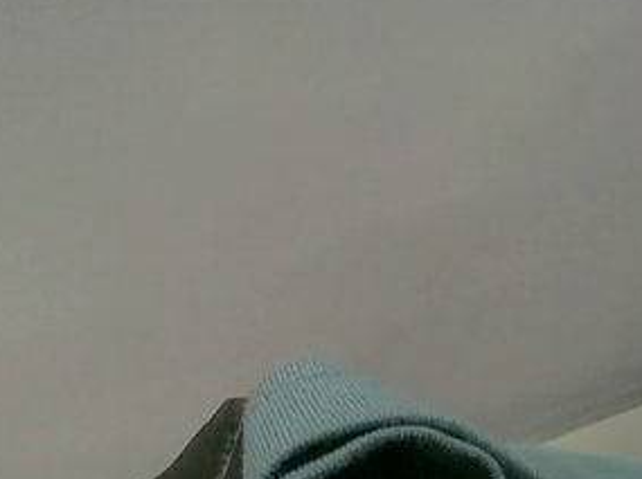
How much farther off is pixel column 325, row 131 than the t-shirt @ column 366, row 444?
Approximately 0.500 m

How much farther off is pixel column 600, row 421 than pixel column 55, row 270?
Approximately 0.347 m

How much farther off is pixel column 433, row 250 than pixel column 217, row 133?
Approximately 0.133 m

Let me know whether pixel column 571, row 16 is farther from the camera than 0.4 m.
Yes

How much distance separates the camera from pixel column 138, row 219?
Approximately 0.572 m

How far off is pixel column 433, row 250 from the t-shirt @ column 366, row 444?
Approximately 0.605 m

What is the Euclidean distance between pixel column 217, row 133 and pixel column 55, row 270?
Approximately 0.137 m

